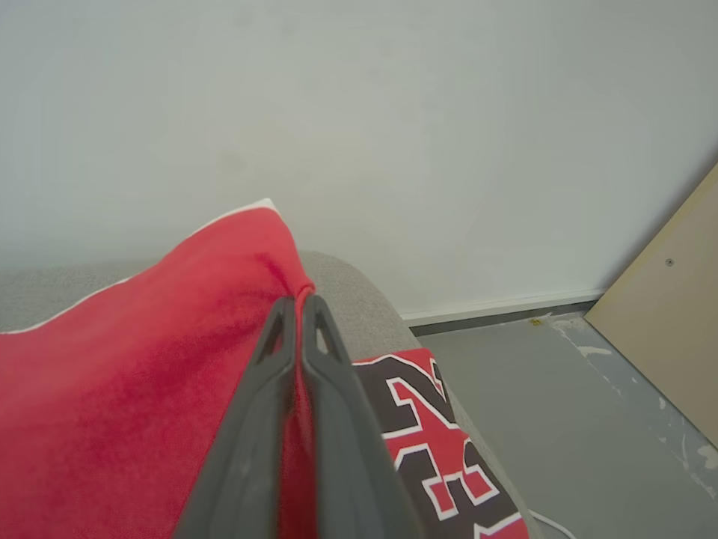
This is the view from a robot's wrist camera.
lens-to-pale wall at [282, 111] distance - 39cm
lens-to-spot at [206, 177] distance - 40cm
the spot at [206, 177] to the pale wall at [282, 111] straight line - 11cm
